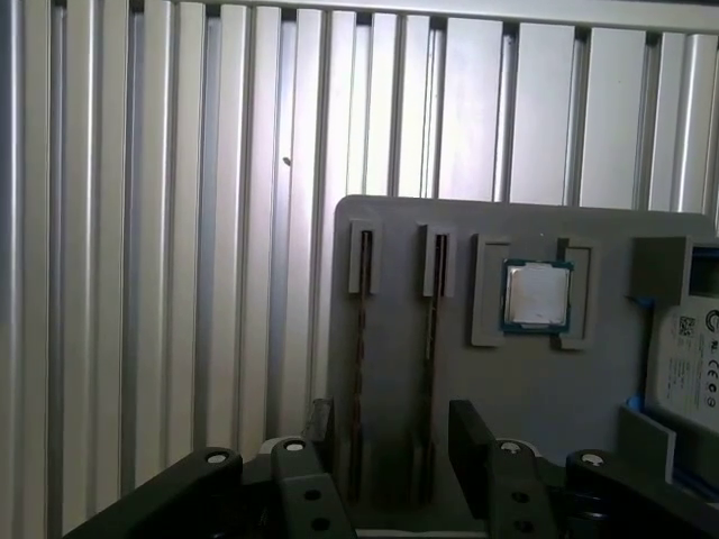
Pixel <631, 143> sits 24.1 centimeters from the camera.
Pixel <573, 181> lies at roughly 24.2 centimeters from the camera.
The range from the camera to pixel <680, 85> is 24.1 centimeters.
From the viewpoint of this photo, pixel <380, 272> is 23.4 centimeters away.
